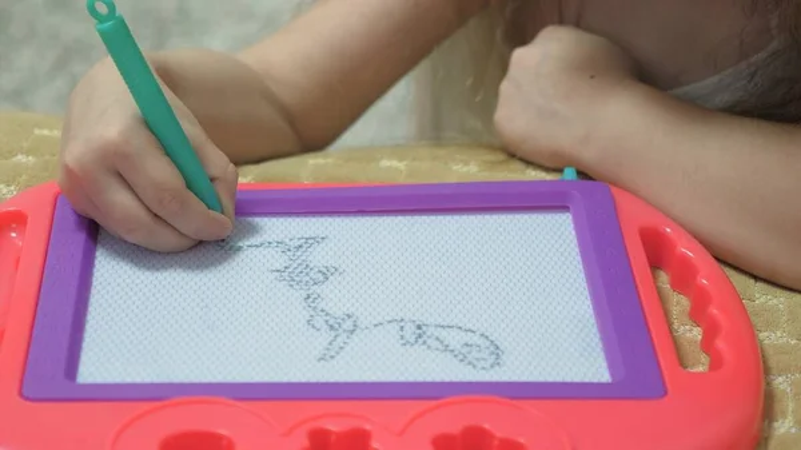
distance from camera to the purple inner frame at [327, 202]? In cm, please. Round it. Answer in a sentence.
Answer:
Seen from the camera, the purple inner frame at [327, 202] lies at a depth of 64 cm.
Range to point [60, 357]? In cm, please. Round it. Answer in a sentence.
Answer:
In camera coordinates, point [60, 357] has a depth of 57 cm.
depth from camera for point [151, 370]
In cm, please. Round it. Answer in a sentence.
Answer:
Point [151, 370] has a depth from the camera of 57 cm.
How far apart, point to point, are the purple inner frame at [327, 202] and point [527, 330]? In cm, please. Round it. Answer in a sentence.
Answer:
The estimated distance from point [527, 330] to the purple inner frame at [327, 202] is 11 cm.
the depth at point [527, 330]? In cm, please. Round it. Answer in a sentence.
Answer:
In this image, the depth of point [527, 330] is roughly 59 cm.
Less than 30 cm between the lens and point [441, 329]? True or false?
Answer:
false
